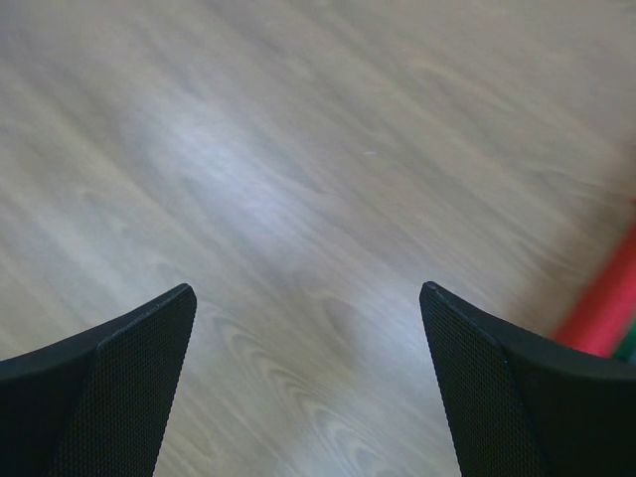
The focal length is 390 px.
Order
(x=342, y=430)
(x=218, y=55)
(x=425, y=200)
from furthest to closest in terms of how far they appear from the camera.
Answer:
(x=218, y=55) > (x=425, y=200) > (x=342, y=430)

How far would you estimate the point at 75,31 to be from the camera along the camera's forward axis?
355mm

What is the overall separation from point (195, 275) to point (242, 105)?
152mm

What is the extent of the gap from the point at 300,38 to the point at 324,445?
34.5 centimetres

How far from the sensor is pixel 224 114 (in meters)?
0.340

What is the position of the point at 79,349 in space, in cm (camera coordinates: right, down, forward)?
(-5.4, 2.4, 8.7)

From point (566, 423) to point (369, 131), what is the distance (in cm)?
30.1

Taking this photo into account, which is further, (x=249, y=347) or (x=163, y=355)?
(x=249, y=347)

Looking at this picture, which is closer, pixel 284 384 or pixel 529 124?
pixel 284 384

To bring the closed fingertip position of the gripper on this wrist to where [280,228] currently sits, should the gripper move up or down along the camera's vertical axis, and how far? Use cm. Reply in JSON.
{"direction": "up", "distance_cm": 3.0}

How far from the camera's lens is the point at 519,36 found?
1.144ft

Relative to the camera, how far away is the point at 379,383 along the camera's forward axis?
0.302 m

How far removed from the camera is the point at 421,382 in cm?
30.2

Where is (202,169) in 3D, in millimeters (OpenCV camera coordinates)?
(-101, -61, 332)

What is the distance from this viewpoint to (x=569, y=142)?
0.332 metres

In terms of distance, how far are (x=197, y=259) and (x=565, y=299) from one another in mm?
300

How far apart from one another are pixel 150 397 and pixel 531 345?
0.101 m

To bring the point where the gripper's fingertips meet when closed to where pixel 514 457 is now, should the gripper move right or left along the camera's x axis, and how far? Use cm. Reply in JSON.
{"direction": "right", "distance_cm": 4.5}

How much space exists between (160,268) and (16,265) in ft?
0.400

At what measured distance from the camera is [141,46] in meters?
0.351

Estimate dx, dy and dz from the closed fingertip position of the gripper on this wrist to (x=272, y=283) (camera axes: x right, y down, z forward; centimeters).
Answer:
(-3.3, 1.5, 16.7)

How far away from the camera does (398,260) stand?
31.8 cm

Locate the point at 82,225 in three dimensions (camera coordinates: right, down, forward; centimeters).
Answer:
(-20.0, -1.3, 32.5)

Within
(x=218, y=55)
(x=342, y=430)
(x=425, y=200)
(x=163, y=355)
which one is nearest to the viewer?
(x=163, y=355)

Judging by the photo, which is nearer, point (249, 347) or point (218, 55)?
point (249, 347)

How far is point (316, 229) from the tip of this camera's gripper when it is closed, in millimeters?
176

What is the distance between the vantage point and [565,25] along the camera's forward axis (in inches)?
13.77
